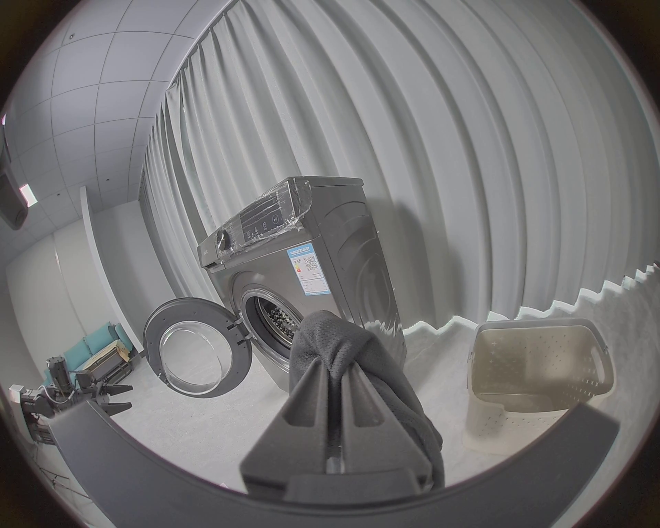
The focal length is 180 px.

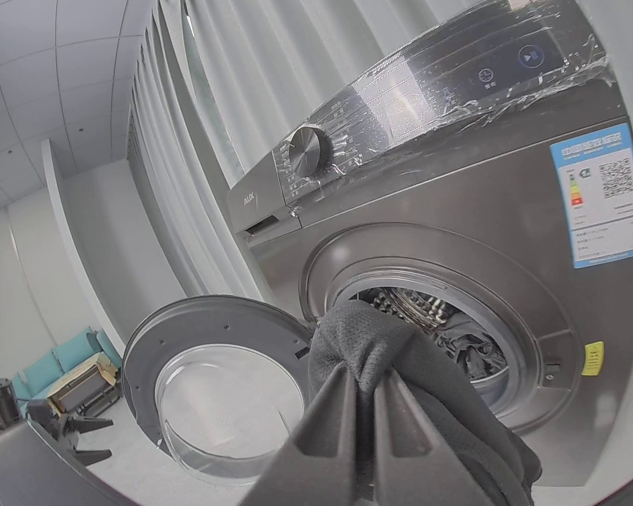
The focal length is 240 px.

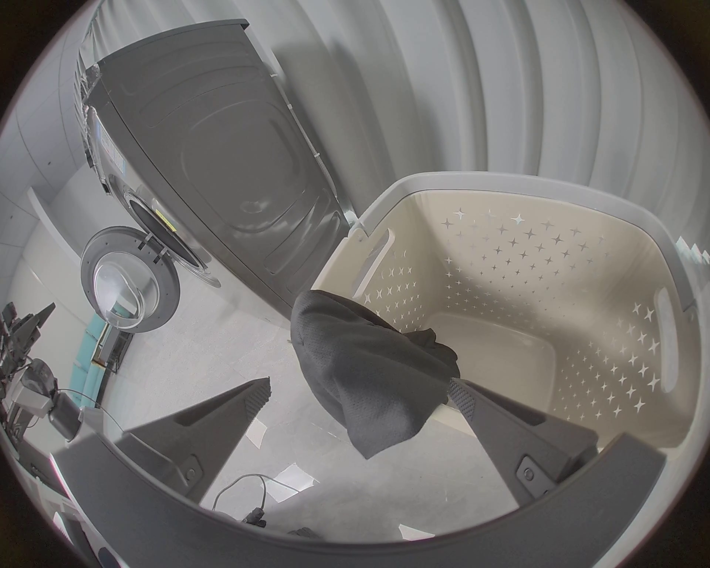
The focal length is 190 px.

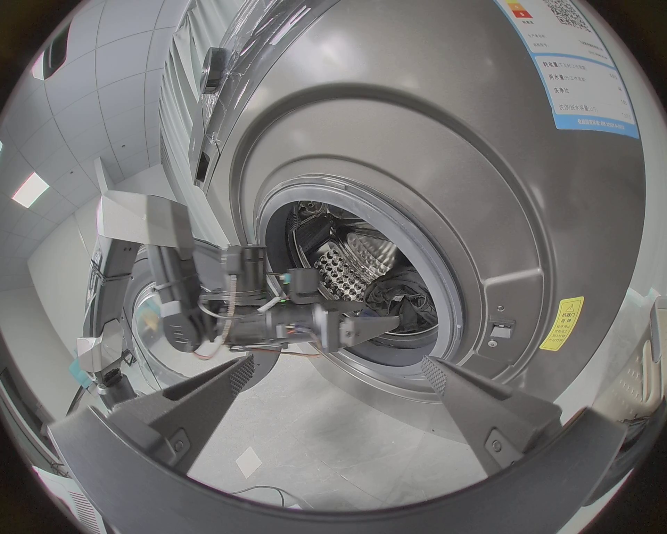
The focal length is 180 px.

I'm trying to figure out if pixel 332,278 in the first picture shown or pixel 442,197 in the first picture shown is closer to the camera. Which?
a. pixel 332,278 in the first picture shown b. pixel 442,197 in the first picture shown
a
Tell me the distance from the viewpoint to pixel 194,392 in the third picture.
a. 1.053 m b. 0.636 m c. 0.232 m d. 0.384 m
b
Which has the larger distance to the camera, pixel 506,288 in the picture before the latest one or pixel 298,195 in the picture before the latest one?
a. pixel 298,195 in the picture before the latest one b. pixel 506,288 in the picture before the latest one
a
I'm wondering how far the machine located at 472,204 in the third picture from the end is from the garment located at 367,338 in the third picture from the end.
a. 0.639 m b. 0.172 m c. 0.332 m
b
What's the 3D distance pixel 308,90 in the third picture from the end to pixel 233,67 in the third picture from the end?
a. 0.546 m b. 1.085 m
a
